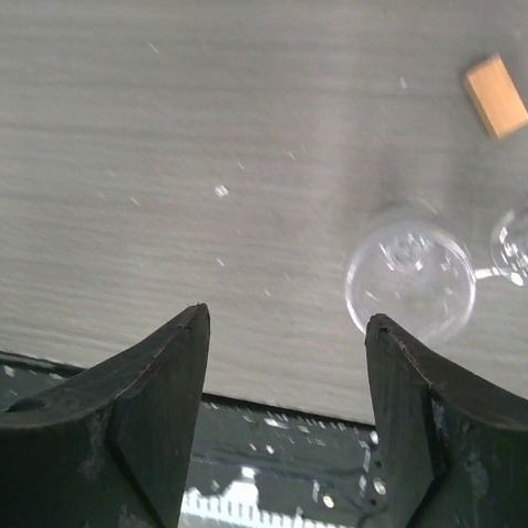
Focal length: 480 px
how long the tan cube located at (496, 99) in real life
(in cm) Use a full sentence.
=> The longest visible dimension of the tan cube located at (496, 99) is 5.3cm.
